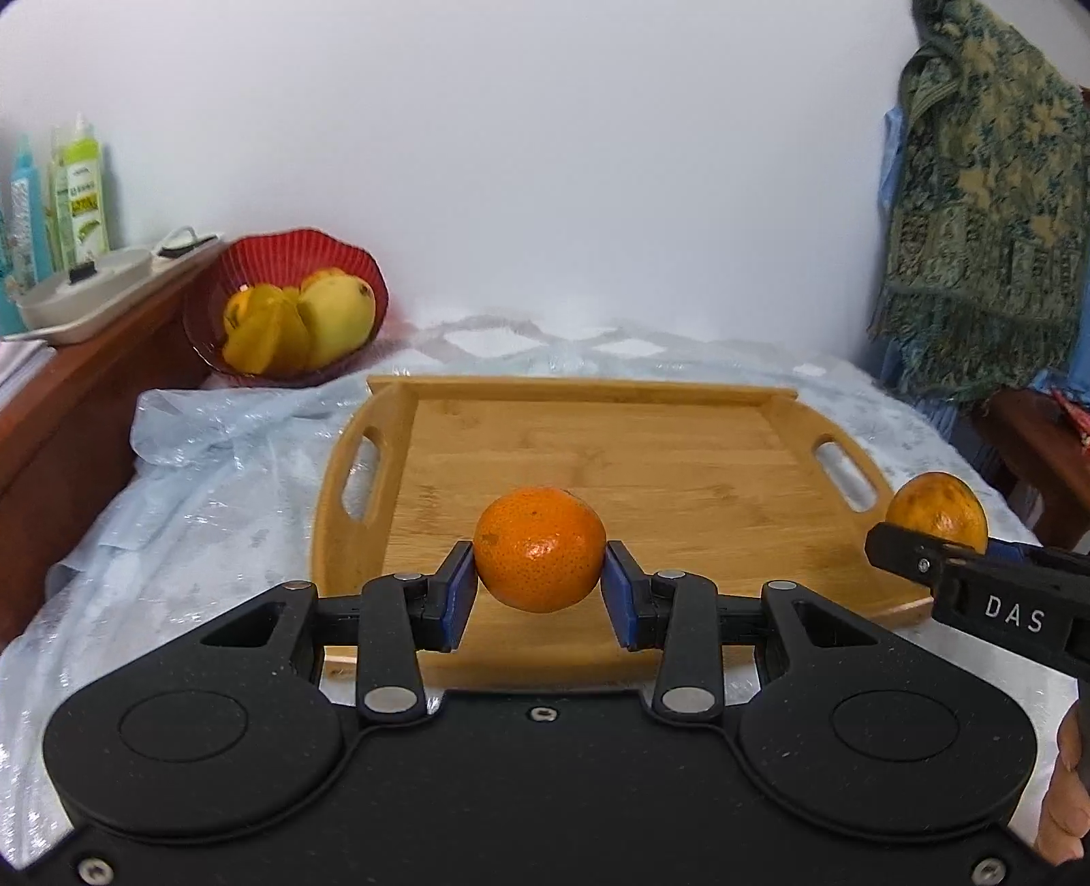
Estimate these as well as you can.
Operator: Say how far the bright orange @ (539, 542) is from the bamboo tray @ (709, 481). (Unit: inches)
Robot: about 9.6in
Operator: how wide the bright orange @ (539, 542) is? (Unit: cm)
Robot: about 3.6cm
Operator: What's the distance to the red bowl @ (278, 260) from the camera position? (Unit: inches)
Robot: about 19.9in
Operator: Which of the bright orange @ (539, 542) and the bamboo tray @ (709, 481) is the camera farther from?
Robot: the bamboo tray
